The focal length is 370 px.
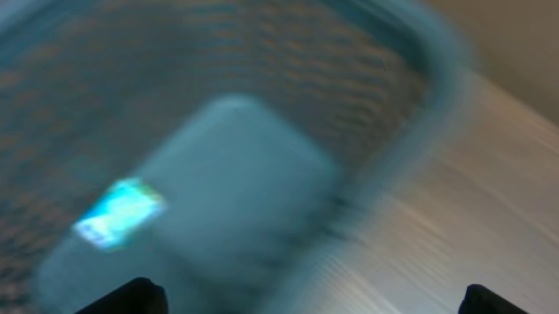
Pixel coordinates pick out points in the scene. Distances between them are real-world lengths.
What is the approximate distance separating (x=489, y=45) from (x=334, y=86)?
1.109 ft

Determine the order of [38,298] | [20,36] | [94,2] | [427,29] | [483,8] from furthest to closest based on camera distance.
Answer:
[483,8] → [38,298] → [94,2] → [20,36] → [427,29]

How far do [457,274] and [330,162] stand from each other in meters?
0.218

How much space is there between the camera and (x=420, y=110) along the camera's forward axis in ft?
0.787

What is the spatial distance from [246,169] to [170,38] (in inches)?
7.16

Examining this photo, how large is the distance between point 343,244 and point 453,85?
127 millimetres

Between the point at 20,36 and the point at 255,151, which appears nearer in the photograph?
the point at 20,36

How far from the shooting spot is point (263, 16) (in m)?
0.379

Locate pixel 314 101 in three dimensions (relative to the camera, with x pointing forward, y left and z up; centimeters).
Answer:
(42.5, -4.1, 6.2)

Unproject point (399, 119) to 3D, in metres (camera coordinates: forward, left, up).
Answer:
(0.296, -0.097, 0.031)

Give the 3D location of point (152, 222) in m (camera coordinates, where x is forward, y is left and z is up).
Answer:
(0.467, 0.154, -0.080)

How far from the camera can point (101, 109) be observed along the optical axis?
39.0 cm

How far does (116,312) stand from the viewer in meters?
0.078

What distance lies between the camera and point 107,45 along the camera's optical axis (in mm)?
348

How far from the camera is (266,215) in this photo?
468mm

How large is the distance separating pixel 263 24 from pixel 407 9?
167 millimetres

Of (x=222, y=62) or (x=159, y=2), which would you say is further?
(x=222, y=62)

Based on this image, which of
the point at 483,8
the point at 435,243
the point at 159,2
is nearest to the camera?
the point at 159,2

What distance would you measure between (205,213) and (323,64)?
234mm

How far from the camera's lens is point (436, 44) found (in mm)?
251

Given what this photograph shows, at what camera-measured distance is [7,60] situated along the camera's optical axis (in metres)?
0.295

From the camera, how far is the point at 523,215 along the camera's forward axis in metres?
0.487

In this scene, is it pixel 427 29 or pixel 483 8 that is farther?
pixel 483 8
